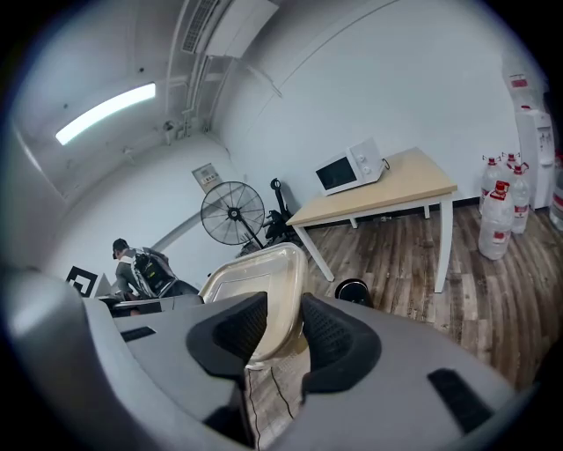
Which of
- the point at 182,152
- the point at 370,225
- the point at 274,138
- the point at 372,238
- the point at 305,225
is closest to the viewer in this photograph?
the point at 305,225

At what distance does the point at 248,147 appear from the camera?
2.319 meters

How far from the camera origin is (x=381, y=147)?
1.152 meters

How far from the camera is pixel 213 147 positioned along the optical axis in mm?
2605

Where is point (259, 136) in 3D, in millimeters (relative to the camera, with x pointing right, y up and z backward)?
(-424, 1569, -2021)

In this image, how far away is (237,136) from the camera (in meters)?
2.298

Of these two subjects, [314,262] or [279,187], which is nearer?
[314,262]

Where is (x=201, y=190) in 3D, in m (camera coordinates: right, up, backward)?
(-1.688, 0.756, -2.436)

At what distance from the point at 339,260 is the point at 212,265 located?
238.3cm

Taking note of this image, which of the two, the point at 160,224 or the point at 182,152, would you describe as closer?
the point at 160,224

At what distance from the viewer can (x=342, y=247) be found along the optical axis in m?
1.666

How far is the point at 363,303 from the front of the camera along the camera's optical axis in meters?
0.745

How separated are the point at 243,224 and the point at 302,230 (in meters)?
0.992

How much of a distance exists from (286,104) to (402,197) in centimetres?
189.4

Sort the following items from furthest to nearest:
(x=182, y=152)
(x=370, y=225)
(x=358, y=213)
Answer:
(x=182, y=152) → (x=370, y=225) → (x=358, y=213)

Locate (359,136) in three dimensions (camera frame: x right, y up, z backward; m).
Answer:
(0.843, 1.037, -1.231)

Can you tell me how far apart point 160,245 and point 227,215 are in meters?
1.651

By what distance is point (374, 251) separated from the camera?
1.283 metres

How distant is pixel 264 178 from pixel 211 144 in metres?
1.568

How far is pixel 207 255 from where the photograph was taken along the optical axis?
2457 mm

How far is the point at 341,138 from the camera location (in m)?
1.366

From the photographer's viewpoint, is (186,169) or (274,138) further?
(186,169)

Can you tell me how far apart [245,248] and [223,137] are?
251.9 centimetres
